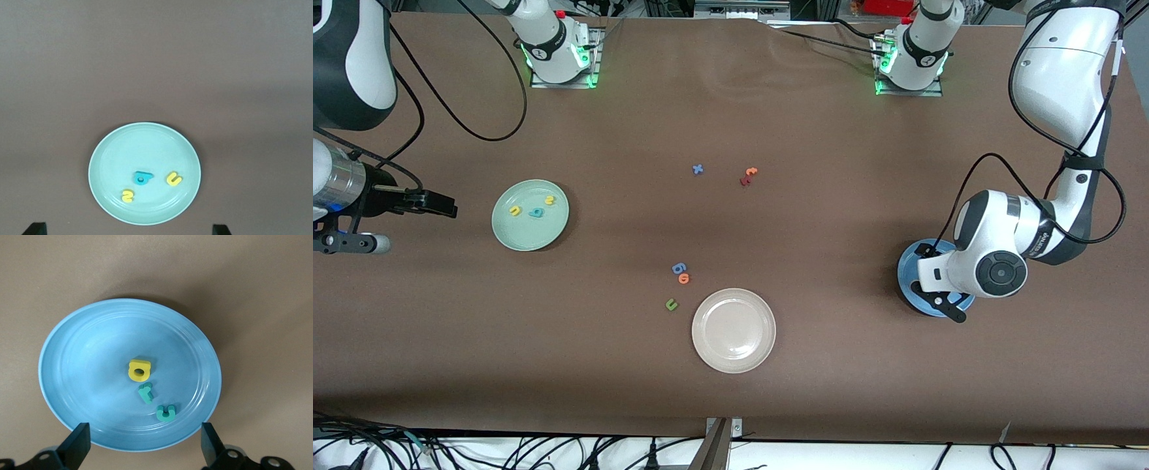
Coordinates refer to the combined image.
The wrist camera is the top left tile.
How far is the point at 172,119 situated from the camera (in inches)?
19.52

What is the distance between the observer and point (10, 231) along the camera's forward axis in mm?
542

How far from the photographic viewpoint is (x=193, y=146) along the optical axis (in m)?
0.51

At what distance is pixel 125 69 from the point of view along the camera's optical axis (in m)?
0.47

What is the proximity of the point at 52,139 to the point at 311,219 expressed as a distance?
52.2cm

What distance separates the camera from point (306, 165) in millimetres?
525

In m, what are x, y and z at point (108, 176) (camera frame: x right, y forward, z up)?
(-0.088, 0.511, -0.107)

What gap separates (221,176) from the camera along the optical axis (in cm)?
52.5

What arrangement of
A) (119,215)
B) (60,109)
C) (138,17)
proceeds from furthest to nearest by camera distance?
(119,215) → (60,109) → (138,17)

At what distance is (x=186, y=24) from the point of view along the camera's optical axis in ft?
1.51

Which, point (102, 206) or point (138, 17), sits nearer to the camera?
point (138, 17)

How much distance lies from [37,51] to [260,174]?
0.45 metres

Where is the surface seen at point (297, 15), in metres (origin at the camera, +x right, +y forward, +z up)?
(0.226, 0.462, 0.164)

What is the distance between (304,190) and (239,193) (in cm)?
12.5

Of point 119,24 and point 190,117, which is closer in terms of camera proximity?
point 119,24

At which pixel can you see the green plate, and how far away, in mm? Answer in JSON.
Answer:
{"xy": [109, 163], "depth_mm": 505}

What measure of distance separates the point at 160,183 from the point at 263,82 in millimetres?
253

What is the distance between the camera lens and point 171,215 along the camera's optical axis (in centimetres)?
51.8
